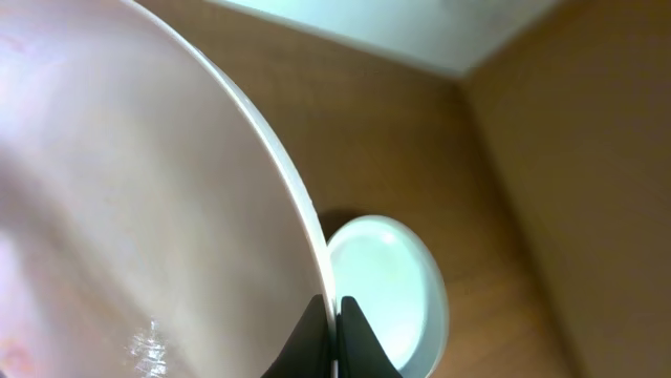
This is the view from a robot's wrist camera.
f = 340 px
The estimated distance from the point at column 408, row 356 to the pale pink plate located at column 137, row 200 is thirty-six centimetres.
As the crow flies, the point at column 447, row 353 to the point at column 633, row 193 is forty-one centimetres.
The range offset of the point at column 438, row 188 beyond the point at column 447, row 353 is fourteen centimetres.
